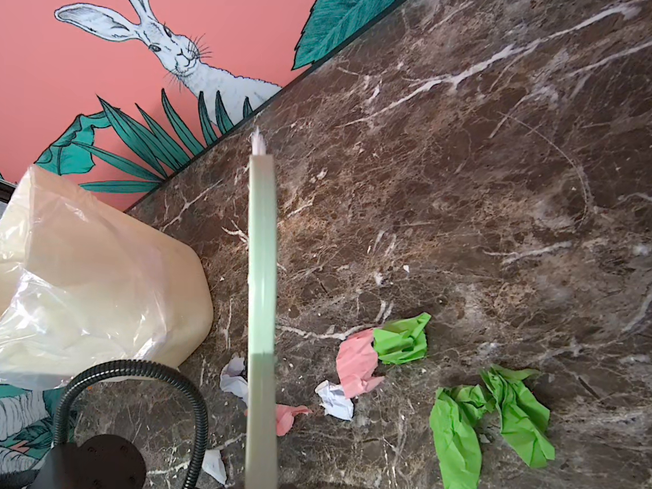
Find the depth of point (632, 242).
Options: 32.1 centimetres | 17.1 centimetres
Answer: 32.1 centimetres
What is the depth value of point (413, 444)?
Options: 34.6 centimetres | 22.4 centimetres | 53.7 centimetres
Answer: 34.6 centimetres
Is point (228, 323) or point (72, 357) the nearer one?
Options: point (228, 323) | point (72, 357)
Answer: point (72, 357)
So how far is point (228, 323) from point (632, 242)?
Options: 20.4 centimetres | 42.5 centimetres
Answer: 42.5 centimetres
How far from point (72, 357) is point (413, 444)?
Options: 37.9 centimetres | 79.8 centimetres | 8.6 centimetres | 18.0 centimetres
Answer: 37.9 centimetres
Compute the depth of point (465, 329) in camera coordinates.
Options: 8.1 centimetres | 35.8 centimetres | 3.9 centimetres | 17.0 centimetres
Answer: 35.8 centimetres
Work out how far point (398, 375) is from the camera's viewpoint.
Options: 37.6 centimetres | 60.9 centimetres | 23.2 centimetres | 14.3 centimetres
Answer: 37.6 centimetres
Straight-line distance, point (398, 375) to point (465, 329)?
Options: 7.2 centimetres | 13.7 centimetres
Answer: 7.2 centimetres
